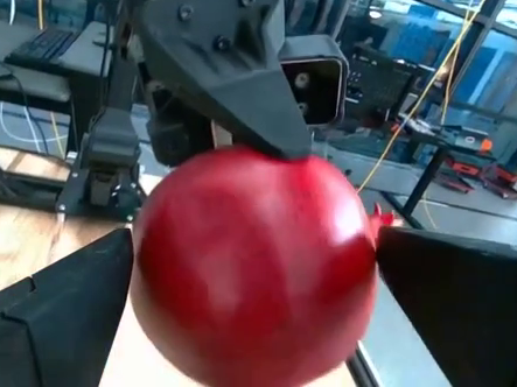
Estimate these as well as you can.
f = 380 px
Fingertips to the red fruit located at (x=256, y=231): how far?
9 mm.
